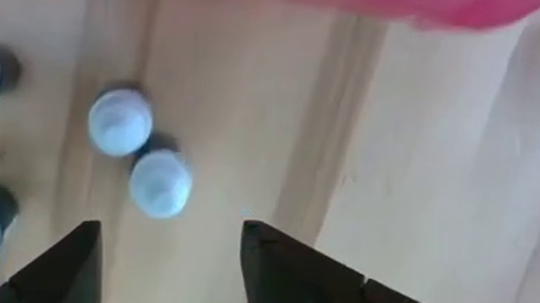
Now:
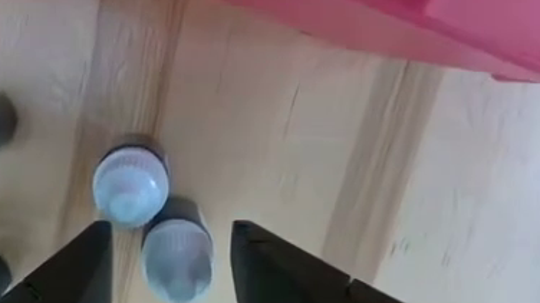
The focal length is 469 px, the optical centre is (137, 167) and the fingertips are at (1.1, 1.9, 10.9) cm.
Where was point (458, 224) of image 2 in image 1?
[400, 154]
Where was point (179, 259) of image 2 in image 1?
[162, 179]
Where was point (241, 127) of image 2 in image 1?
[217, 72]
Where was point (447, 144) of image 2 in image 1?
[392, 83]
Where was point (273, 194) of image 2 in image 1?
[244, 131]
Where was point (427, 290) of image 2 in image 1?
[373, 213]
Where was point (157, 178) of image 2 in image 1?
[143, 117]
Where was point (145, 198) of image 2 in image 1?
[133, 133]
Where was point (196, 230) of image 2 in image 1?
[177, 158]
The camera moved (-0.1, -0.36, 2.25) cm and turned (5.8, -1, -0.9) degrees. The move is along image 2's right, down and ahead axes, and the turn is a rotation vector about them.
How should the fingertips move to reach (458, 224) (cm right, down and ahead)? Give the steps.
Match in image 1: (400, 154)
Lens distortion: small
Without the rotation = (400, 154) rotated by (-5.8, 1, 0.9) degrees = (411, 206)
Parallax in x = 411 - 458 = -47 px
Pixels from centre = 411 - 137 = 274 px
Depth = (focal length * move right - pixels from centre * move ahead) / parallax = (469 * (-0.1) - 274 * 2.25) / (-47) = (-46.9 - 616.5) / (-47) = -663.4 / (-47) = 14.1 cm
Right of the camera ~ 9.8 cm
Down from the camera ~ 1.8 cm
Offset = (right, down, depth) - fingertips = (9.8, 1.8, 14.1) - (1.1, 1.9, 10.9) = (8.7, -0.1, 3.2) cm
Would the fingertips close on that exact spot? no
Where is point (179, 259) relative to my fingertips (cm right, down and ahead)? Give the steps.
Match in image 1: (162, 179)
Lens distortion: small
Without the rotation = (162, 179) rotated by (-5.8, 1, 0.9) degrees = (170, 227)
Parallax in y = 227 - 259 = -32 px
Pixels from centre = 227 - 167 = 60 px
Depth = (focal length * move down - pixels from centre * move ahead) / parallax = (469 * (-0.36) - 60 * 2.25) / (-32) = (-168.84 - 135) / (-32) = -303.84 / (-32) = 9.5 cm
Right of the camera = (x - centre x) * depth / focal length = (179 - 137) * 9.5 / 469 = 0.9 cm
Down from the camera = (y - centre y) * depth / focal length = (259 - 167) * 9.5 / 469 = 1.9 cm
Offset = (right, down, depth) - fingertips = (0.9, 1.9, 9.5) - (1.1, 1.9, 10.9) = (-0.2, 0.0, -1.4) cm
Would the fingertips close on that exact spot? yes
